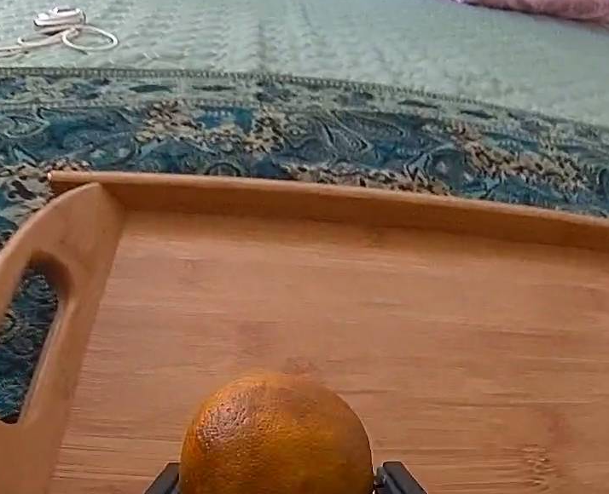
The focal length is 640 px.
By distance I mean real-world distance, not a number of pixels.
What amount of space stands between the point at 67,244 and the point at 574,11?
1.268 metres

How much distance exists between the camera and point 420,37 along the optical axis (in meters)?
0.817

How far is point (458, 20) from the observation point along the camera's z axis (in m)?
0.987

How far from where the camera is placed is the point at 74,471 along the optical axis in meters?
0.183

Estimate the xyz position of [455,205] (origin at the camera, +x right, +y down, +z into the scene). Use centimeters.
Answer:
(8.0, -2.3, 33.3)

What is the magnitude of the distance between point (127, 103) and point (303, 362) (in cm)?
30.7

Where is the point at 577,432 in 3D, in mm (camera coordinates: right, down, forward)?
(107, 70, 224)

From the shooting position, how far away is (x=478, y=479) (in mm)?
201

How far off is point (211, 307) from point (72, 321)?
0.190 ft

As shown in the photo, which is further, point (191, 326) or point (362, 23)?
point (362, 23)

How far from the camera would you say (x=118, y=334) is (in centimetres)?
24.0

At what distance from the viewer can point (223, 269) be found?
28.5cm

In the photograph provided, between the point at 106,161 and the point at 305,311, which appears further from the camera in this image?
the point at 106,161

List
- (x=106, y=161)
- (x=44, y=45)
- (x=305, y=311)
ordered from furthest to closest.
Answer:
1. (x=44, y=45)
2. (x=106, y=161)
3. (x=305, y=311)

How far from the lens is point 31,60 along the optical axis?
57.1cm

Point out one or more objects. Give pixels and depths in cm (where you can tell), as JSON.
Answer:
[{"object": "wooden tray", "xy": [378, 289], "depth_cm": 28.6}, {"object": "green quilted mat", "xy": [250, 16]}]

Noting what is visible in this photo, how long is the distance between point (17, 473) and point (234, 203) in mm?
185

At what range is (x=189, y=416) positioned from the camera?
0.691ft
